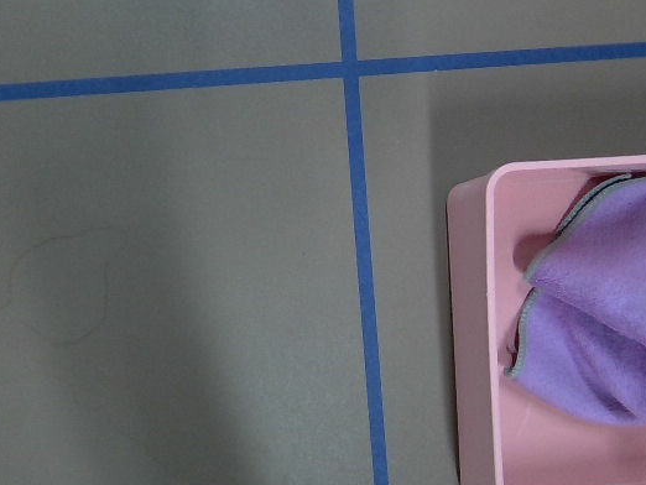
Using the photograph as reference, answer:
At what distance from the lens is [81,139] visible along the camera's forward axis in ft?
1.19

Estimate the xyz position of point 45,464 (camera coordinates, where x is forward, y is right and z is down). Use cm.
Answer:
(38.0, -18.3, 14.6)

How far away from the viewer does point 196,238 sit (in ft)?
1.23

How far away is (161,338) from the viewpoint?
0.38m

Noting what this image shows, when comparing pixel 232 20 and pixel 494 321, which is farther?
pixel 232 20

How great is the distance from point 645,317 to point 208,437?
283 mm

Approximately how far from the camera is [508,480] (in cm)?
40.1

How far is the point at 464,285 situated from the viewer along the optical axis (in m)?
0.34

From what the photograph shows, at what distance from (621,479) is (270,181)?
32.6 cm

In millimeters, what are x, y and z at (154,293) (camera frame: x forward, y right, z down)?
(375, -110, 33)

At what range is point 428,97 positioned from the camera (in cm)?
37.5

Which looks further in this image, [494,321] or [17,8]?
[17,8]

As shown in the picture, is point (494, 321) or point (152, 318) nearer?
point (494, 321)

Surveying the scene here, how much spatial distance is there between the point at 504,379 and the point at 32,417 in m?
0.32

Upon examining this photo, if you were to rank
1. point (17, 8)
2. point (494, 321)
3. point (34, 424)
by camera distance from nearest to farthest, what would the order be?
point (494, 321) → point (17, 8) → point (34, 424)

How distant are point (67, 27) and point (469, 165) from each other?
0.27 meters

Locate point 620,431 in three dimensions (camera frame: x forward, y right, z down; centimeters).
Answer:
(40.4, 21.1, 13.4)

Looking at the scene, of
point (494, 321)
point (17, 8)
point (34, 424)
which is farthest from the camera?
point (34, 424)

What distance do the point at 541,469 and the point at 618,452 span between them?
0.188 feet

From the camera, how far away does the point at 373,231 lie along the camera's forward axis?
0.38 meters

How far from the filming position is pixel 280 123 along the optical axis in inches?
14.58

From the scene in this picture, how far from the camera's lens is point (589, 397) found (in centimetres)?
38.1

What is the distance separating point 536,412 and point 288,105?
0.885 feet
